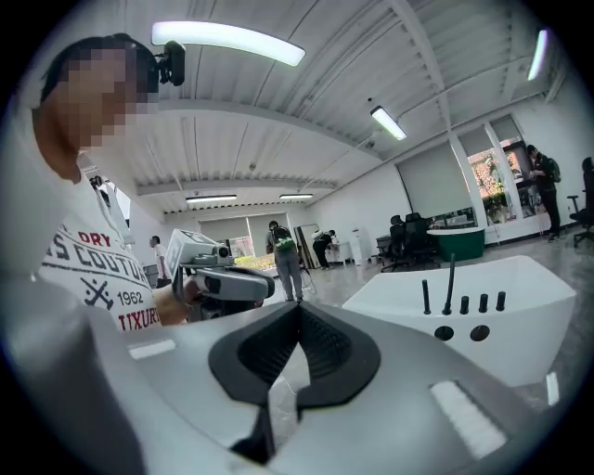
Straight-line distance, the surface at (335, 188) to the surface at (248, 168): 296.3 cm.
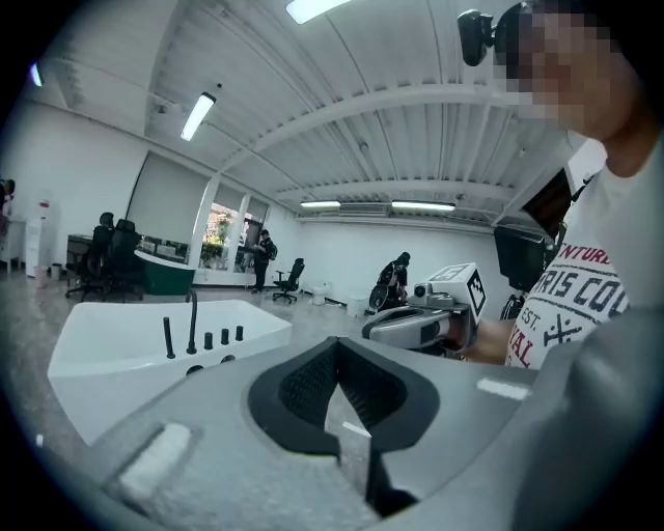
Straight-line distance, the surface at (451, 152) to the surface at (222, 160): 423.5 cm.
